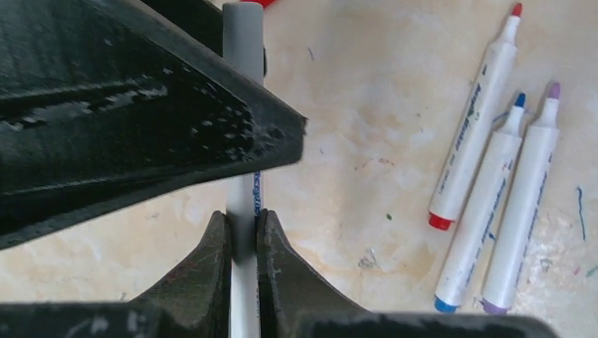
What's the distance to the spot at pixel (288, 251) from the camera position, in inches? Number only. 4.2
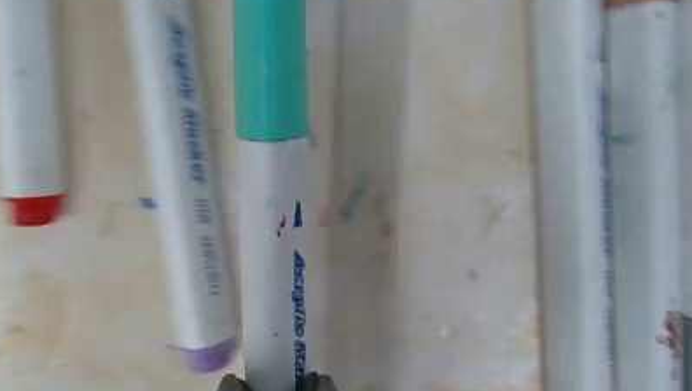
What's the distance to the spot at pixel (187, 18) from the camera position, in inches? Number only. 6.0
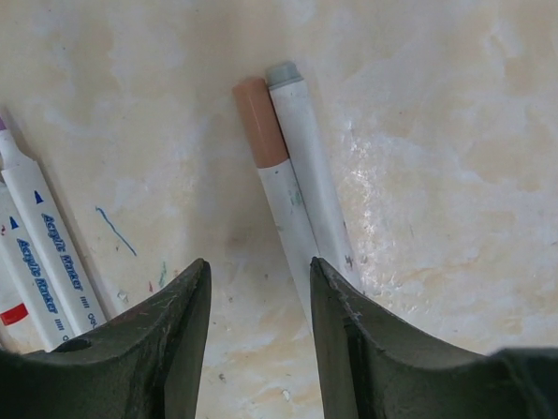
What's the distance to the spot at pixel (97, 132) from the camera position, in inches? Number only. 5.9
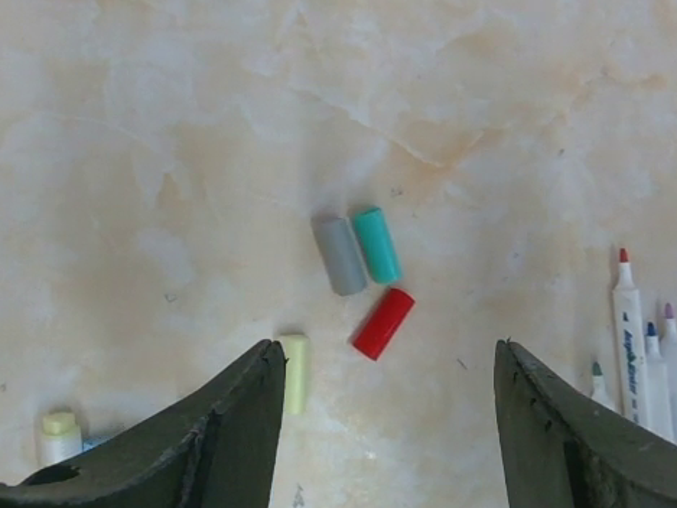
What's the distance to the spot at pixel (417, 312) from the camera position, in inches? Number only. 10.6
